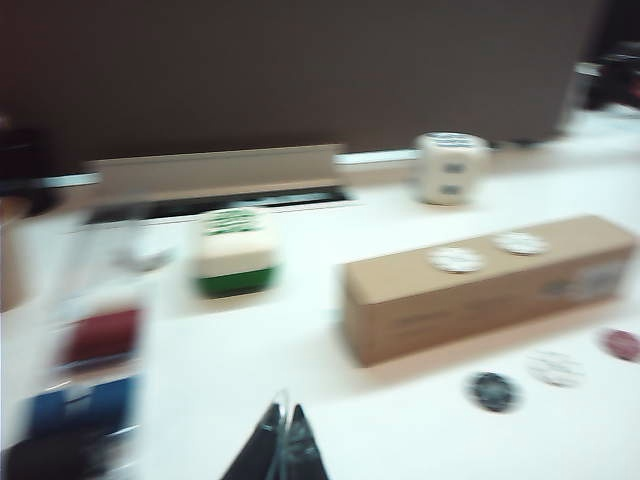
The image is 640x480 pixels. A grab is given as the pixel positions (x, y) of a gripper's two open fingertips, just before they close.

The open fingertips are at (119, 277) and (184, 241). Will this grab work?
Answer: Yes

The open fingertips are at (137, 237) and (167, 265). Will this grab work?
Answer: Yes

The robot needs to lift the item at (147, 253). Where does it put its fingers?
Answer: [[123, 269], [174, 244]]

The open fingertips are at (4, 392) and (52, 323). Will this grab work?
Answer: No

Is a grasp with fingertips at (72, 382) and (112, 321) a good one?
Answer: Yes

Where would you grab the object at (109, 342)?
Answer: [[121, 369], [148, 321]]

